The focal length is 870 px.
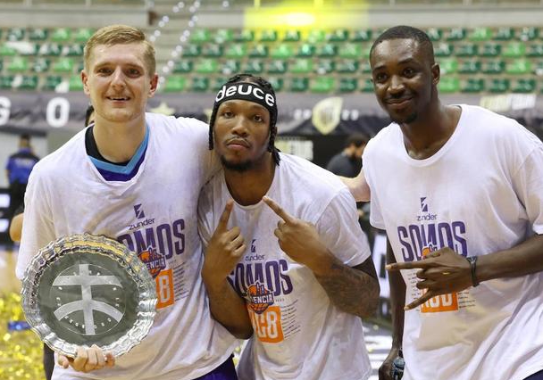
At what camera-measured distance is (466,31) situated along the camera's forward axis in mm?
16837

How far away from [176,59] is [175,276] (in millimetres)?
15535

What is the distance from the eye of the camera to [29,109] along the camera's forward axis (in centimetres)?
1424

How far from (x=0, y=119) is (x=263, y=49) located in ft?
18.1

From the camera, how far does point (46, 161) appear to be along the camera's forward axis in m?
2.84

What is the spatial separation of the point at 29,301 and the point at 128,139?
599 mm

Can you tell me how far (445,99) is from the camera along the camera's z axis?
14.0 m

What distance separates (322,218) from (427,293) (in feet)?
1.72

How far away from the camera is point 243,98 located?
9.17 feet

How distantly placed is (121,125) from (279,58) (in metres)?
14.8

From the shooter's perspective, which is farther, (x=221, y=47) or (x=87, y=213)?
(x=221, y=47)

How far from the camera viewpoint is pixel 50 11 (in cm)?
1863

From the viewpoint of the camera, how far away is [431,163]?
102 inches

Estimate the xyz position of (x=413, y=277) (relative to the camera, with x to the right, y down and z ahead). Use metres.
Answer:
(0.45, 0.28, 2.74)

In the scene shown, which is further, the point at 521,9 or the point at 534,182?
the point at 521,9

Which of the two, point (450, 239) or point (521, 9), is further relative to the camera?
point (521, 9)

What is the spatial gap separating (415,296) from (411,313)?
2.4 inches

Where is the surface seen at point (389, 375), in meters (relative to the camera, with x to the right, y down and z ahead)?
(0.40, 0.63, 2.96)

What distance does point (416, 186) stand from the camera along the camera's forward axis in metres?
2.63

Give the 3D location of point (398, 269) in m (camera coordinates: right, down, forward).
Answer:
(0.38, 0.24, 2.57)

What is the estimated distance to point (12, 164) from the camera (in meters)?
12.9
